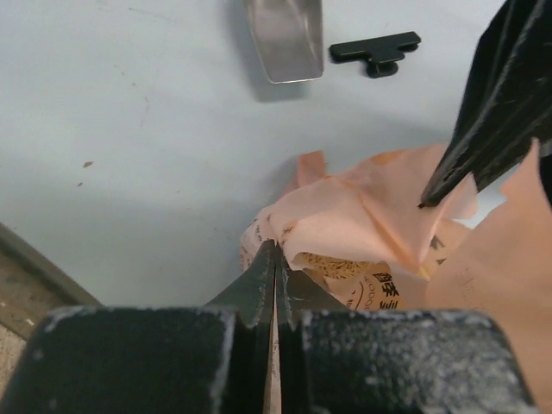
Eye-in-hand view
Estimate the camera's range to the spot at pixel column 208, row 285. Round it. Use a full sentence.
=> The camera sees the spot at pixel column 208, row 285 at a depth of 0.30 m.
The spot at pixel column 208, row 285 is how far from the spot at pixel column 272, row 39? Round it. Use a full sentence.
=> The 3D distance between the spot at pixel column 272, row 39 and the spot at pixel column 208, row 285 comes to 0.26 m.
How far off is the spot at pixel column 3, row 184 from the spot at pixel column 292, row 183? Round it. Use a full sentence.
=> The spot at pixel column 3, row 184 lies at a distance from the spot at pixel column 292, row 183 of about 0.26 m.
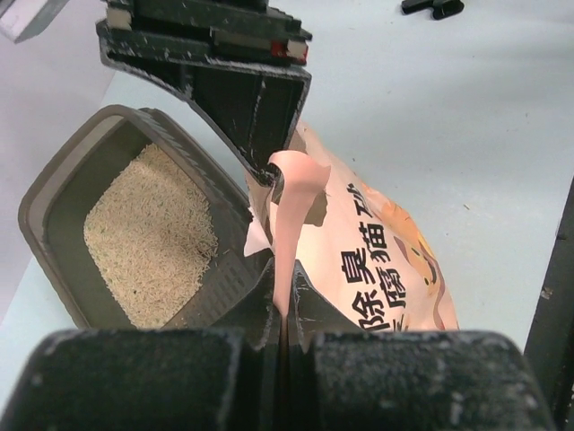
Estimate the camera's range to the spot at pixel column 395, row 93. Round it. Use a full sentence.
=> The camera sees the spot at pixel column 395, row 93 at a depth of 0.44 m.
The spot at pixel column 508, row 312 is how far from the spot at pixel column 23, row 209? Round it. Use a full sentence.
=> The 3D distance between the spot at pixel column 23, row 209 and the spot at pixel column 508, row 312 comes to 0.59 m.
How far off is the spot at pixel column 395, row 93 from the spot at pixel column 131, row 213? Round it. Use a full sentence.
=> The spot at pixel column 395, row 93 lies at a distance from the spot at pixel column 131, row 213 of about 0.41 m.
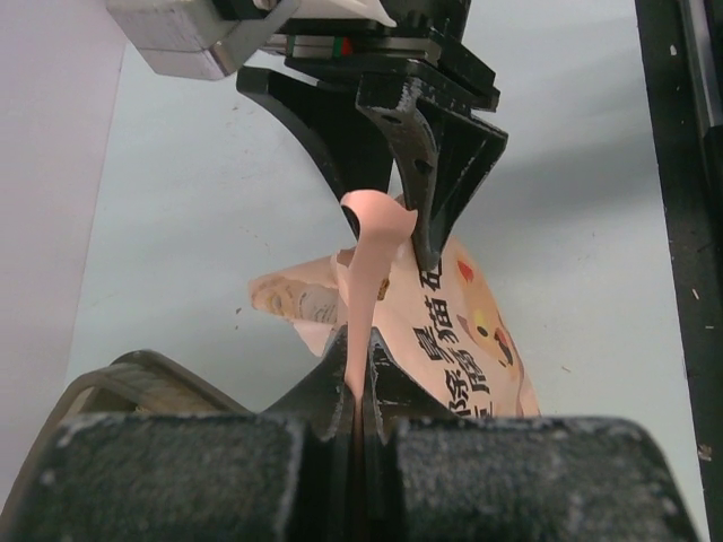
Estimate the camera's range to the spot at pixel column 175, row 372. Round it. Use a full sentence.
=> The camera sees the spot at pixel column 175, row 372 at a depth of 0.44 m.
The spot at pixel column 566, row 223 is how far from the spot at pixel column 480, row 70? Round it. Use a full sentence.
=> The 3D distance between the spot at pixel column 480, row 70 and the spot at pixel column 566, row 223 comes to 0.25 m.
How far off is the spot at pixel column 17, row 155 from the spot at pixel column 454, row 77? Round it. Use a full sentence.
=> The spot at pixel column 17, row 155 lies at a distance from the spot at pixel column 454, row 77 of about 0.61 m.
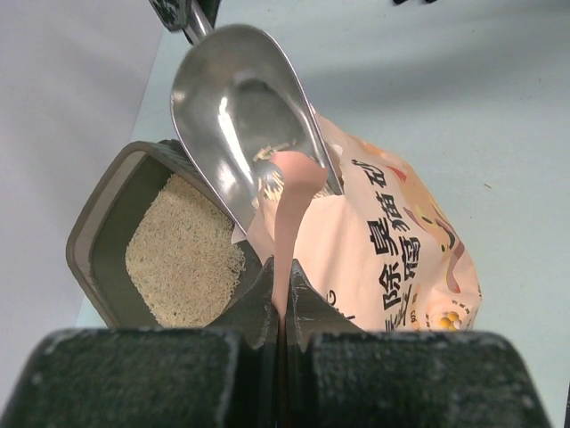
Estimate the camera's range to the spot at pixel column 223, row 335. Round it. Use a full sentence.
=> The camera sees the spot at pixel column 223, row 335 at a depth of 0.04 m.
The spot at pixel column 546, row 340 is how far from the spot at pixel column 406, row 236? Round it. Use a full sentence.
=> The 3D distance between the spot at pixel column 406, row 236 and the spot at pixel column 546, row 340 comes to 0.21 m.
How far off is the spot at pixel column 60, row 212 from the spot at pixel column 100, row 76? Round it. Use a full sentence.
=> The spot at pixel column 60, row 212 lies at a distance from the spot at pixel column 100, row 76 of about 0.25 m.
